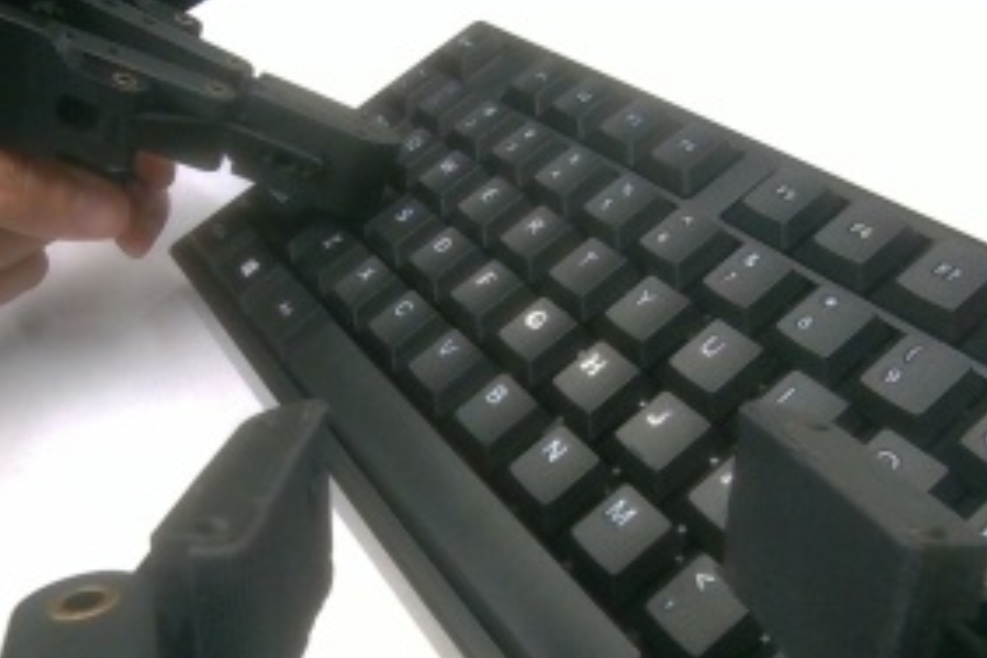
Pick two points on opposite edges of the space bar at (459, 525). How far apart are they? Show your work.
Real size: about 1.6 cm
Edge pixels: (430, 551), (493, 496)
Size in pixels = sqrt((493 - 430)^2 + (551 - 496)^2) = 84 px
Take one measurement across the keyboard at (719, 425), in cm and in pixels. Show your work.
Real size: about 12.8 cm
Edge pixels: (445, 626), (977, 238)
Size in pixels = sqrt((977 - 445)^2 + (626 - 238)^2) = 658 px
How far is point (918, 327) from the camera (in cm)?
14.4
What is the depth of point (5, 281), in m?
0.225
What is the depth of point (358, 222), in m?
0.209
